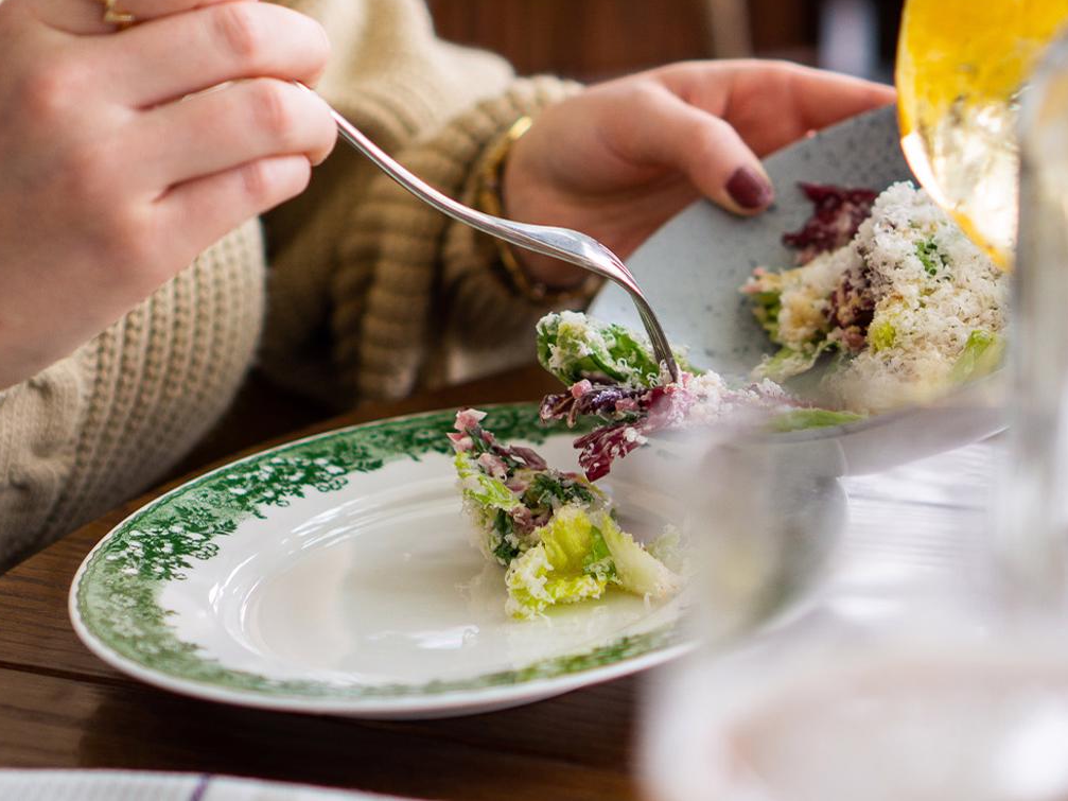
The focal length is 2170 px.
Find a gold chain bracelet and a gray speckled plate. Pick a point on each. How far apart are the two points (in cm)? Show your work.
Gold chain bracelet: pixel (497, 208), depth ≈ 72.3 cm
Gray speckled plate: pixel (740, 246), depth ≈ 60.6 cm
Gap across the image ≈ 7.2 cm
Depth gap = 72.3 − 60.6 = 11.7 cm
Total distance = √(gap across the image² + depth gap²) = √(7.2² + 11.7²) = 13.7 cm
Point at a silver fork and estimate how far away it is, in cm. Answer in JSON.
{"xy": [438, 199], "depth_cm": 55.4}
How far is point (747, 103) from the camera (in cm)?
68.9
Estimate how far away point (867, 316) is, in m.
0.543
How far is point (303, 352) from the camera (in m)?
0.827
